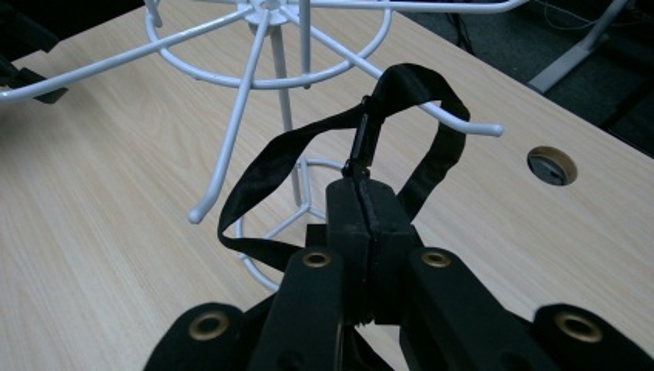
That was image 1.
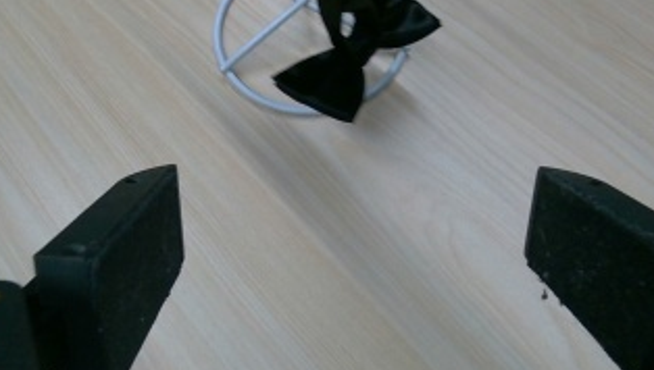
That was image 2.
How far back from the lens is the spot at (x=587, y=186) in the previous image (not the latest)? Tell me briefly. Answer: Close to 33.2 cm.
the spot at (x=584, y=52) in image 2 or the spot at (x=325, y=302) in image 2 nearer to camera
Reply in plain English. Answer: The spot at (x=325, y=302) in image 2, by the look of it.
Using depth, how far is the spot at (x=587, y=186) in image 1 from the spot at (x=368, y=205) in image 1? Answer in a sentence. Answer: I'd say 34.7 cm.
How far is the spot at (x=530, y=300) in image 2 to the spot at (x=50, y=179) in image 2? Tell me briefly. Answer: 29.9 cm or so.
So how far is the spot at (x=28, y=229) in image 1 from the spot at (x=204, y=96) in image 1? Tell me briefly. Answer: Roughly 21.5 cm.
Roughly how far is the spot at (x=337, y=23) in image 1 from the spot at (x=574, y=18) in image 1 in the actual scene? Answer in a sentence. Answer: My estimate is 158.6 cm.
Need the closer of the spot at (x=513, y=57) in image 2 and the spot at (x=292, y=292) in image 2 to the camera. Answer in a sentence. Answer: The nearer one is the spot at (x=292, y=292) in image 2.
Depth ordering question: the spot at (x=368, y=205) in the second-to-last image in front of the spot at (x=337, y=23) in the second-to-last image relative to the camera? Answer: Yes
